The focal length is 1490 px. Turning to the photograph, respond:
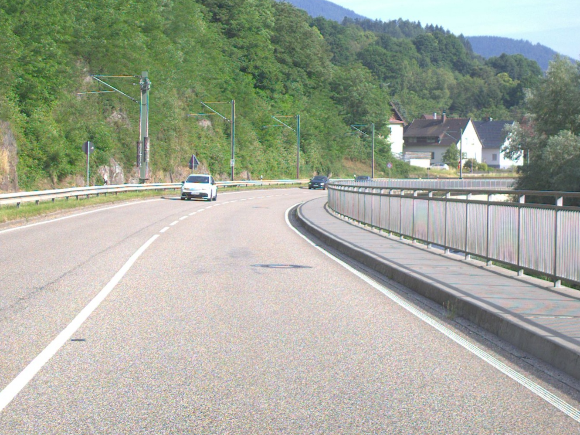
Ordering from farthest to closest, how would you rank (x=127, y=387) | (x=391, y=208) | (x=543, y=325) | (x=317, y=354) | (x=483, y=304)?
(x=391, y=208)
(x=483, y=304)
(x=543, y=325)
(x=317, y=354)
(x=127, y=387)

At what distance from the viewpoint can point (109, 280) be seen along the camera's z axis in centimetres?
2148

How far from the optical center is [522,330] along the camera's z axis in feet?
46.8

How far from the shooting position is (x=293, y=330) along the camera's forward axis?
14.9 meters

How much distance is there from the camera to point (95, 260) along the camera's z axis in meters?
26.1

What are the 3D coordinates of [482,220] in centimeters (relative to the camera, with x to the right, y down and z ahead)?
(325, 5, 2534)

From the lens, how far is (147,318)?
1590 centimetres

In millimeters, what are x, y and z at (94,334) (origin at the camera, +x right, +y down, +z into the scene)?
(-1860, 1103, 14198)

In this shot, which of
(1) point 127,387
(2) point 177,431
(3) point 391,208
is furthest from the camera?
(3) point 391,208

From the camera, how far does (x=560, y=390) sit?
35.8 feet

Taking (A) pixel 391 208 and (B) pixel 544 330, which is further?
(A) pixel 391 208

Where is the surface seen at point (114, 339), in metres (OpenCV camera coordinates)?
(-1.63, 1.12, 13.79)

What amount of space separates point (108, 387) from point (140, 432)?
6.56 feet

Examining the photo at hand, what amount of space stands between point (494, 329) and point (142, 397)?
242 inches

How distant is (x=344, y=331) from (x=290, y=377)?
3.54 metres

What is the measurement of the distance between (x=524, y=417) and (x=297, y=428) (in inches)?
61.5

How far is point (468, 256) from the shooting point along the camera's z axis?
2664 cm

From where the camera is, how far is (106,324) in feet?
49.8

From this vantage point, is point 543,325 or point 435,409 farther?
point 543,325

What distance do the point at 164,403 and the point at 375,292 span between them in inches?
416

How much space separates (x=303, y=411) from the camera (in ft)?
31.9

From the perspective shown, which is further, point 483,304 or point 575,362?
point 483,304

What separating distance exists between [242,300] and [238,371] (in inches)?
271
